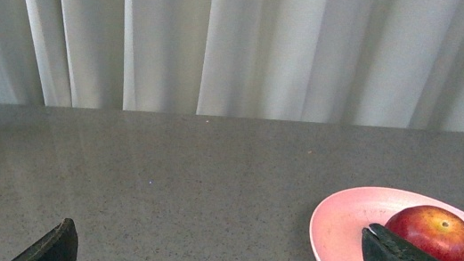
the apple seen at 432,229 approach depth from the gripper tips - 19 centimeters
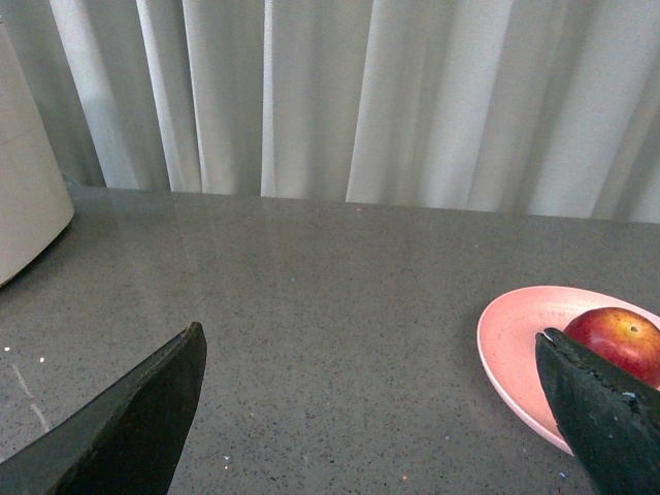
the apple seen at 617,334 approach depth from the gripper tips - 19 centimeters
